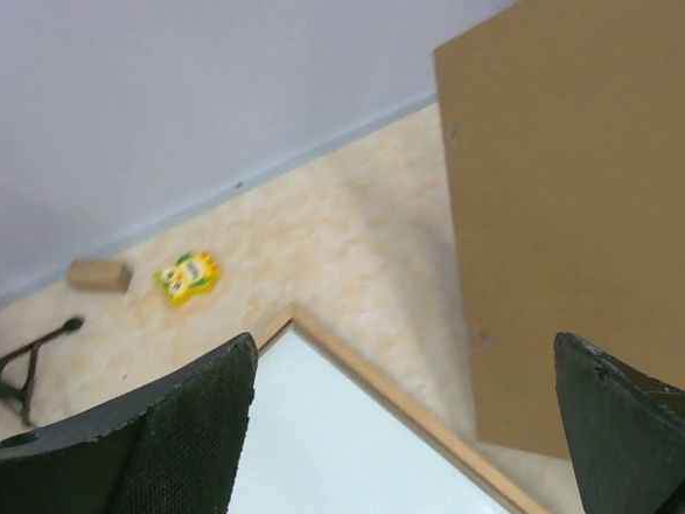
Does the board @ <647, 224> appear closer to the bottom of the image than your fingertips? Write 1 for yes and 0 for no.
0

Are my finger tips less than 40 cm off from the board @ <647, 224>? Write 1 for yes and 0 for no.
1

